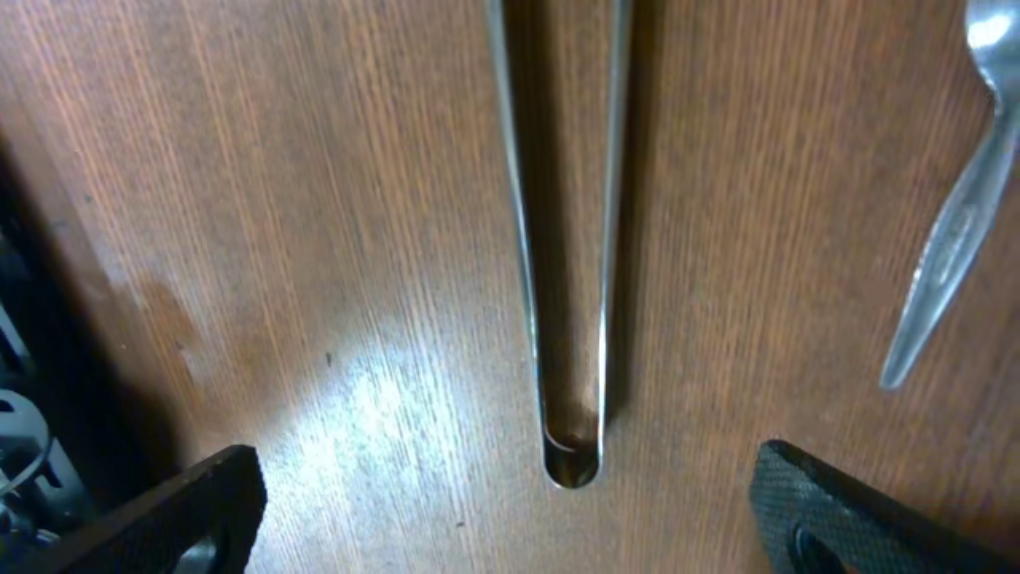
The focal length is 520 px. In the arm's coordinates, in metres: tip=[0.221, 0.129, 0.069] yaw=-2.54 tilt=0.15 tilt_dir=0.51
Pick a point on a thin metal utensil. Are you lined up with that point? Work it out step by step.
Thin metal utensil: pixel (571, 461)
Going straight down, the gripper lands at: (546, 286)
Gap right in the picture ~ 0.012 m
Gap up in the picture ~ -0.074 m
Picture right, in the arm's axes = (cos(yaw), sin(yaw)) = (cos(-2.54), sin(-2.54)) = (-0.824, -0.566)
Picture up, in the arm's axes = (-sin(yaw), cos(yaw)) = (0.566, -0.824)
Move = gap right * picture right + gap up * picture up = 0.012 * (-0.824, -0.566) + (-0.074) * (0.566, -0.824) = (-0.052, 0.054) m
New position = tip + move = (0.221, 0.129) + (-0.052, 0.054) = (0.169, 0.183) m
Length of the move = sqrt((-0.052)**2 + 0.054**2) = 0.075 m
Lined up (within 0.02 m)? 0.075 >= 0.02, so no
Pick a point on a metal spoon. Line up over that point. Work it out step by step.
Metal spoon: pixel (953, 239)
Going straight down, the gripper lands at: (546, 286)
Gap right in the picture ~ 0.112 m
Gap up in the picture ~ 0.024 m
Picture right, in the arm's axes = (cos(yaw), sin(yaw)) = (cos(-2.54), sin(-2.54)) = (-0.824, -0.566)
Picture up, in the arm's axes = (-sin(yaw), cos(yaw)) = (0.566, -0.824)
Move = gap right * picture right + gap up * picture up = 0.112 * (-0.824, -0.566) + 0.024 * (0.566, -0.824) = (-0.079, -0.083) m
New position = tip + move = (0.221, 0.129) + (-0.079, -0.083) = (0.142, 0.046) m
Length of the move = sqrt((-0.079)**2 + (-0.083)**2) = 0.115 m
Lined up before the move (within 0.02 m)? 0.115 >= 0.02, so no
